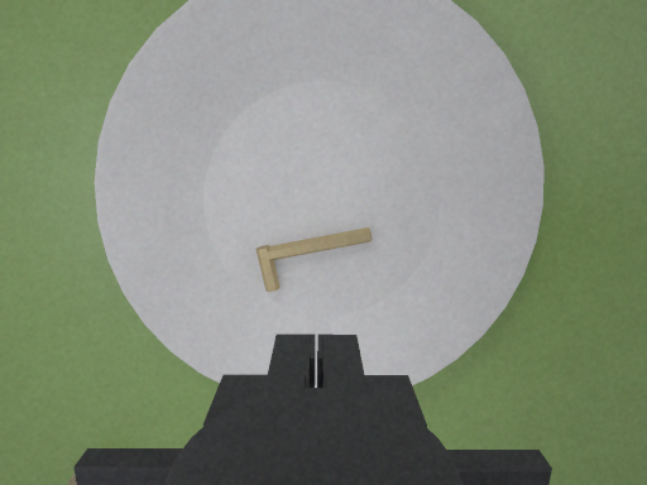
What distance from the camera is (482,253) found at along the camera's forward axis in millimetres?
253

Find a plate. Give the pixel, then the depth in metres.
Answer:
(316, 161), 0.245 metres

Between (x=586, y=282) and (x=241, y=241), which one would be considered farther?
(x=586, y=282)

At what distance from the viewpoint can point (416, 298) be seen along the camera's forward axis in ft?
0.874

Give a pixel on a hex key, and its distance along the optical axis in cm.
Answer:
(302, 249), 24.9 cm

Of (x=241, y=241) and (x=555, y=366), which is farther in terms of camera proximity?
(x=555, y=366)

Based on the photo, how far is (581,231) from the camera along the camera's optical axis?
0.268 m

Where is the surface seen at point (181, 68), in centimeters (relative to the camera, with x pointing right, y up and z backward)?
(-7.8, 9.5, -21.6)

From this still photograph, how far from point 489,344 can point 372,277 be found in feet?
0.338

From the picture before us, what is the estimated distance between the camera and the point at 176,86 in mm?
220

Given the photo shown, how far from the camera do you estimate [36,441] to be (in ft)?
0.947

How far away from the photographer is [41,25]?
22.3 centimetres

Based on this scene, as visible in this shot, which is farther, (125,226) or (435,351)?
(435,351)

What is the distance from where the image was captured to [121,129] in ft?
0.716

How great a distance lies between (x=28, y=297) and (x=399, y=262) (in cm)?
24.7

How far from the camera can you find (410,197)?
253 mm

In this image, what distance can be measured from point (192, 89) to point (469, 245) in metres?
0.192

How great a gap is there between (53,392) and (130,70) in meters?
0.227

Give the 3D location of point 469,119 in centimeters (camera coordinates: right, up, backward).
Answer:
(8.6, 7.3, -23.4)
